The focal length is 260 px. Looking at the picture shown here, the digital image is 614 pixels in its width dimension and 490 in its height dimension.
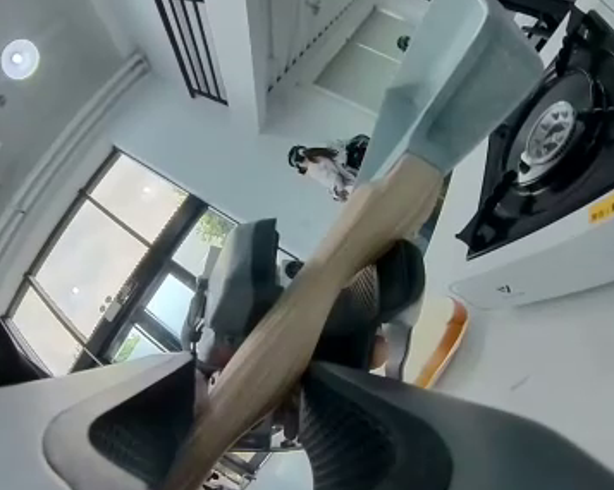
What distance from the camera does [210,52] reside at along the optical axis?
7.858ft

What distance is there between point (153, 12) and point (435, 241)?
3.66 meters

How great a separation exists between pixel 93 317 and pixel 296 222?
3012 millimetres

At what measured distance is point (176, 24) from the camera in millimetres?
2091

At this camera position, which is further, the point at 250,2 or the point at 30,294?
the point at 30,294

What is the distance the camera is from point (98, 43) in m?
2.36

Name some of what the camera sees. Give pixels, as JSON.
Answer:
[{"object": "pan", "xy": [458, 55]}, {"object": "handle", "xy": [312, 298]}]

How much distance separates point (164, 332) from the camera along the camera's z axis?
280.9 cm

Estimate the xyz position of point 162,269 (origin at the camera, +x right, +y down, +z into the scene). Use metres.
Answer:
(-1.830, 0.330, 2.969)

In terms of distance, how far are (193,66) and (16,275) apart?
4165 mm

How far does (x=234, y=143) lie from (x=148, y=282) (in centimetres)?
217.4

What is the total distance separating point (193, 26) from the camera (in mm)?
2081

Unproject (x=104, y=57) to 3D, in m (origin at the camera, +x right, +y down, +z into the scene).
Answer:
(-2.892, -2.856, 2.550)

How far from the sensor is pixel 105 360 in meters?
2.58

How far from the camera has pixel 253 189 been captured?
313.4 cm

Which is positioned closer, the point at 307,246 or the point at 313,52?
the point at 307,246

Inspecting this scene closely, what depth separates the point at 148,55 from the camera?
110.95 inches

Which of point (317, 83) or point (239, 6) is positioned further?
point (317, 83)
